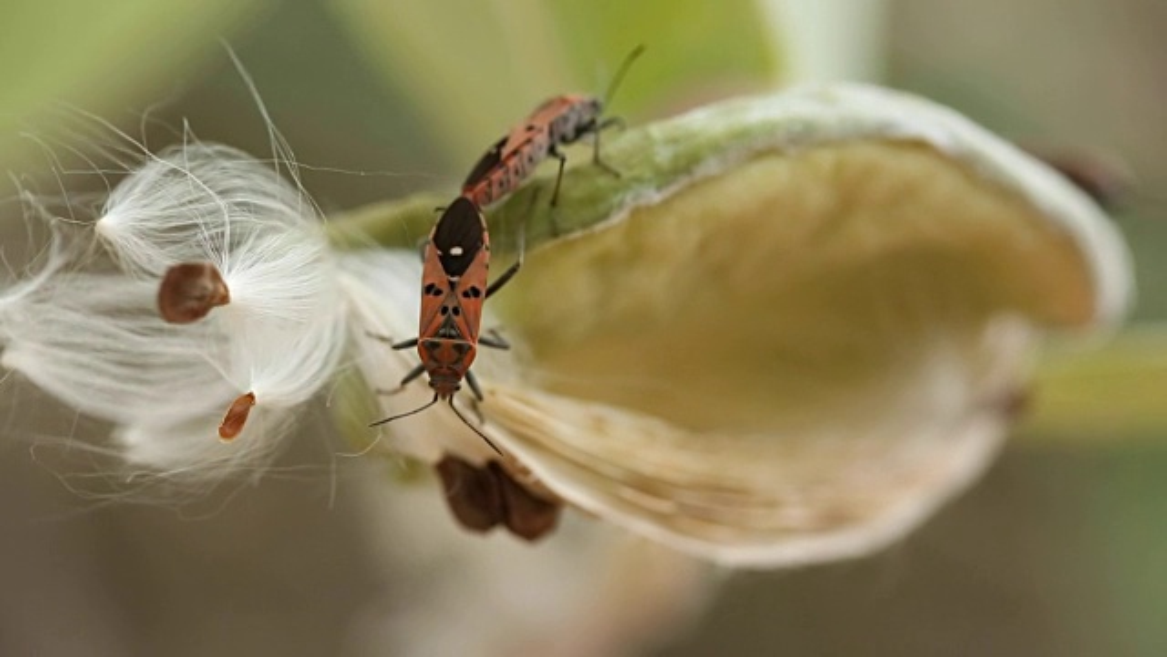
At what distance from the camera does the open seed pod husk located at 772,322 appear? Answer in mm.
It's 160 millimetres away.

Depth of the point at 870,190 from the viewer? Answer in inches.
Close to 5.6 inches.

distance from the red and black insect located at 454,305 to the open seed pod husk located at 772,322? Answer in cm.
Around 3.7 centimetres, point to point.

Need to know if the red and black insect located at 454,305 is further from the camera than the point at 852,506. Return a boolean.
false

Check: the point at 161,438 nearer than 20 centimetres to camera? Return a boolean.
true

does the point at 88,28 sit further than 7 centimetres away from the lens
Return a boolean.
true

